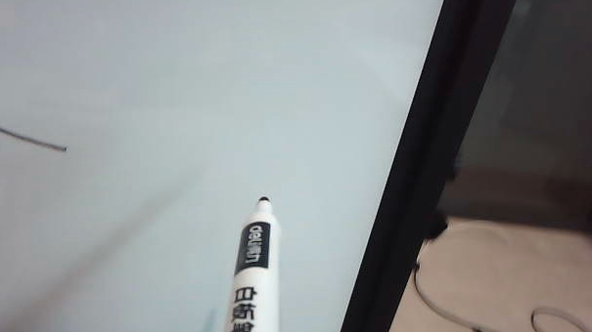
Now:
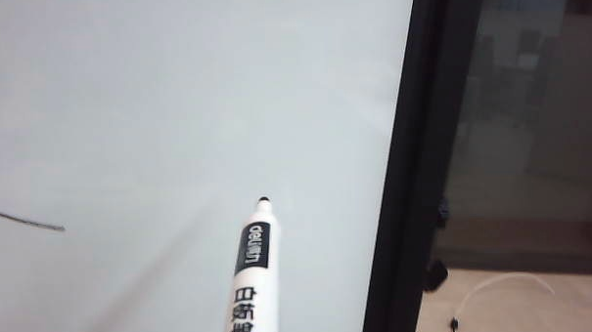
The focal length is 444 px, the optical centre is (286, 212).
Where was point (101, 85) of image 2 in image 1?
out of view
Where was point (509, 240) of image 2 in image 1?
[477, 191]
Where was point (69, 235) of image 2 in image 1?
[69, 156]
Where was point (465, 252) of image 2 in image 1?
hidden
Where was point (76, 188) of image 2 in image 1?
[81, 107]
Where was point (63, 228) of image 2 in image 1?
[63, 148]
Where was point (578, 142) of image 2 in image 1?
[558, 100]
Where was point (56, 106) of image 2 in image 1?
[62, 12]
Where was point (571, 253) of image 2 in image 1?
[533, 208]
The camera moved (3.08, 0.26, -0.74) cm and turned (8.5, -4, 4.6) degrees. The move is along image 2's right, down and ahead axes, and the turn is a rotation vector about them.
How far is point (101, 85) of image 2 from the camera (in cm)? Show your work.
Match in image 1: out of view, so can't triangulate
Estimated depth ≈ 28.8 cm
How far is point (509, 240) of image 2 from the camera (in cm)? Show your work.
Match in image 1: (477, 191)
Lens distortion: small
With the camera's turn undone = (477, 191) rotated by (-8.5, 4, -4.6) degrees = (516, 240)
Parallax in x = 516 − 509 = 7 px, too small to triangulate
Estimated depth ≈ 223.7 cm
